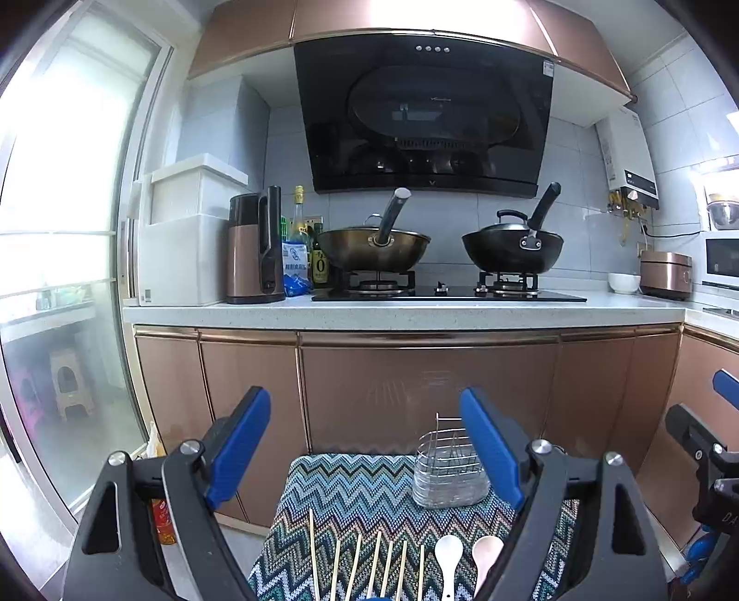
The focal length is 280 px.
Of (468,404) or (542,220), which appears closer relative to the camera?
(468,404)

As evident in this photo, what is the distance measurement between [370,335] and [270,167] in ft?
3.109

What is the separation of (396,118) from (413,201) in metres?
0.395

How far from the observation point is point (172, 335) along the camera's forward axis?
59.3 cm

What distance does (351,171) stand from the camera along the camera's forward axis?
0.967 metres

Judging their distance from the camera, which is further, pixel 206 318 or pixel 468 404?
pixel 206 318

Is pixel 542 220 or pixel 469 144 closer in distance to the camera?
pixel 542 220

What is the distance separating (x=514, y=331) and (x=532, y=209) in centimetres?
79.1

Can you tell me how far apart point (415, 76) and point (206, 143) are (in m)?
0.734

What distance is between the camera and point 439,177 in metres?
0.967

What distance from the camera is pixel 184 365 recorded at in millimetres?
604

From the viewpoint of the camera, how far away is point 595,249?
3.267 feet

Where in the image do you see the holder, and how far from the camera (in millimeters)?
[448, 472], 396 millimeters

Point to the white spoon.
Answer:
[448, 557]

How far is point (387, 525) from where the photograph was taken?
0.380 meters

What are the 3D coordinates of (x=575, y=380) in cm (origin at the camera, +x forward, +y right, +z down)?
(53.1, 50.2, 16.5)

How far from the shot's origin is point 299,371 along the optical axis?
57.5 cm

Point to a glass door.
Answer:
[56,278]

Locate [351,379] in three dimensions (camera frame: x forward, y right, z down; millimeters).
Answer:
(569, -29, 140)

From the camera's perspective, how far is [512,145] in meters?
0.807
